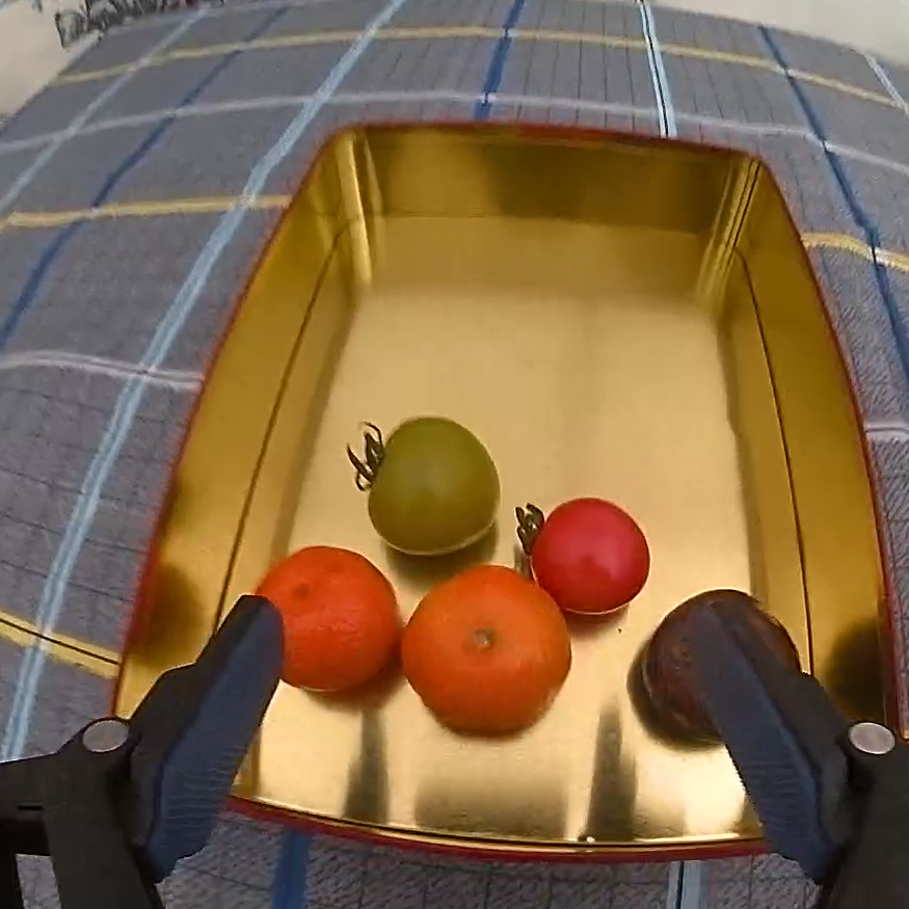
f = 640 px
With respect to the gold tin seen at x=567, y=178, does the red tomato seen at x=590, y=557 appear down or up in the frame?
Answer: Down.
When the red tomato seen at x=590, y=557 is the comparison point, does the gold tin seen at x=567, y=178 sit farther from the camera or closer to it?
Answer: Farther.
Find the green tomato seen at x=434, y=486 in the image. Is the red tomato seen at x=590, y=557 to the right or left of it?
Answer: Right.
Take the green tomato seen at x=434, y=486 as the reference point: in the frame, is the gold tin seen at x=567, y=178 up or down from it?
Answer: Up.
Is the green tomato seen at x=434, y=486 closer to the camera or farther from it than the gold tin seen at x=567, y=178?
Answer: Closer.
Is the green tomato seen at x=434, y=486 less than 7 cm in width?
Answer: Yes.
